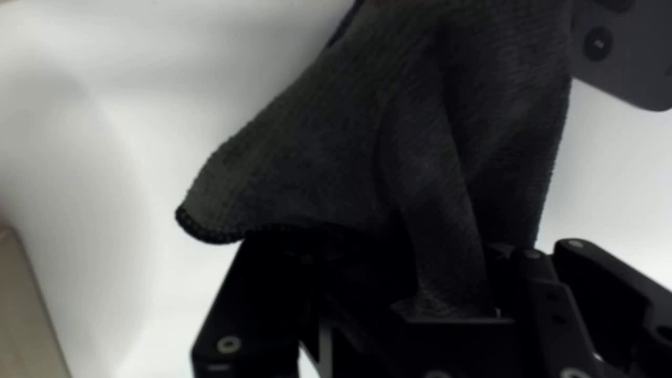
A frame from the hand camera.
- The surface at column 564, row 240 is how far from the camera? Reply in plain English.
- About 5.3 in.
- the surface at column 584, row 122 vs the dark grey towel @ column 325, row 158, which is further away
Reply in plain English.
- The surface at column 584, row 122 is the more distant one.
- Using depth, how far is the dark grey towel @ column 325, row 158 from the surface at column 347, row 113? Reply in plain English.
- I get 0.6 in.
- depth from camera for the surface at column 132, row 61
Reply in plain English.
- Maybe 5.3 in.
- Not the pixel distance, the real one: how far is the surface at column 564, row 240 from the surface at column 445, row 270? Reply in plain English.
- It comes to 1.8 in.
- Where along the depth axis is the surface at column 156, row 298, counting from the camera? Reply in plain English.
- Roughly 6.4 in.
